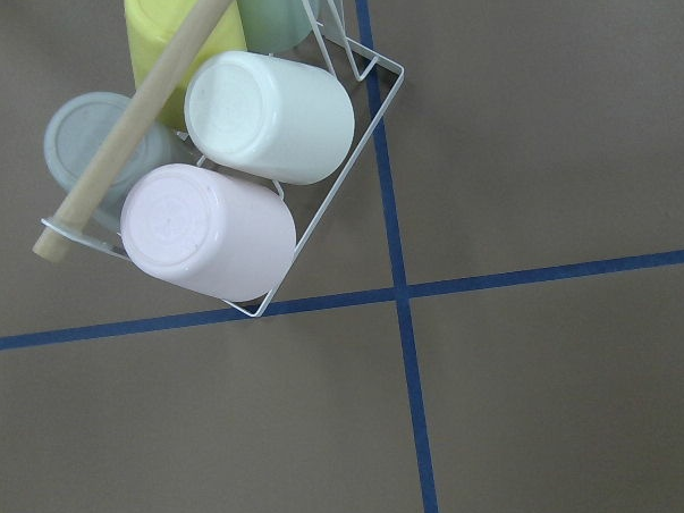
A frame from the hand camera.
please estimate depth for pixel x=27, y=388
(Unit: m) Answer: About 0.412 m.
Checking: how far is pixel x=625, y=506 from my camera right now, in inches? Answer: About 14.4 in.
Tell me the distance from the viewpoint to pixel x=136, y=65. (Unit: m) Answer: About 0.288 m.
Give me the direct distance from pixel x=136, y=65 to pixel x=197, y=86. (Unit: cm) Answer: About 4.8 cm.
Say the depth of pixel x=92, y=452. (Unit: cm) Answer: About 40.1 cm.
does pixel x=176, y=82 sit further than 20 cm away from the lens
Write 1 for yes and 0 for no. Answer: 1
